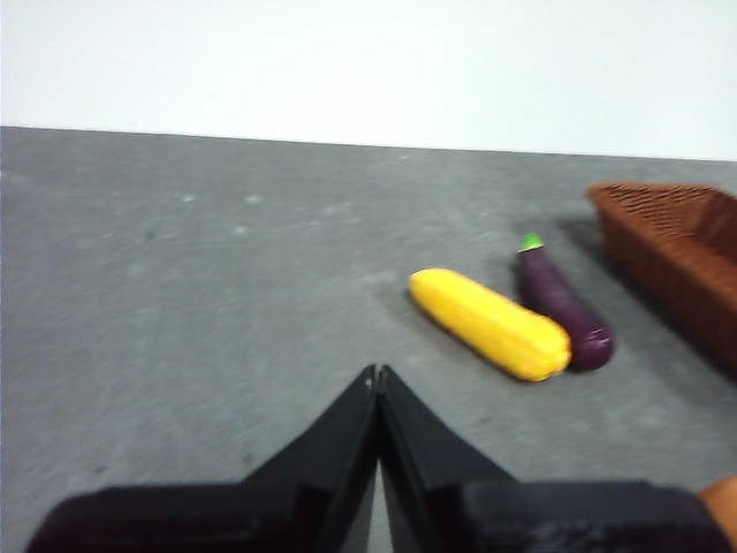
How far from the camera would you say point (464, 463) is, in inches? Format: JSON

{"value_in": 3.3}

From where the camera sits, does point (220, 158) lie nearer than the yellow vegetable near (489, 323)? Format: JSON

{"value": false}

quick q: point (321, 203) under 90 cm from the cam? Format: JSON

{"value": true}

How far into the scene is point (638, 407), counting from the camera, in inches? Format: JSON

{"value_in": 14.0}

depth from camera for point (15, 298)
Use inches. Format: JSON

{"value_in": 14.4}

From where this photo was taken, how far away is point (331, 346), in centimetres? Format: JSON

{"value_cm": 36.9}

